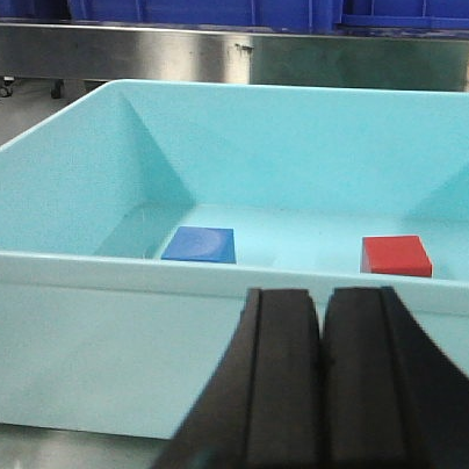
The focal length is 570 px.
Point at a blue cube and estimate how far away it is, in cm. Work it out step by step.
Location: (197, 244)
Edge pixels: (169, 243), (234, 246)
Size in the image = √((234 − 169)² + (246 − 243)²) = 65 px
Actual size ≈ 3.7 cm
Distance from the camera = focal length × actual size ÷ size in the image = 570 × 3.7 ÷ 65 = 32.4 cm
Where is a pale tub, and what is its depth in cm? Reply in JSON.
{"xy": [64, 341], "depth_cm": 24.0}
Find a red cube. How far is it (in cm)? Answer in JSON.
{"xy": [395, 255], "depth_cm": 32.2}
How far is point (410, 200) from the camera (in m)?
0.42
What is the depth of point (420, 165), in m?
0.41
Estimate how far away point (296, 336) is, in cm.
9.3
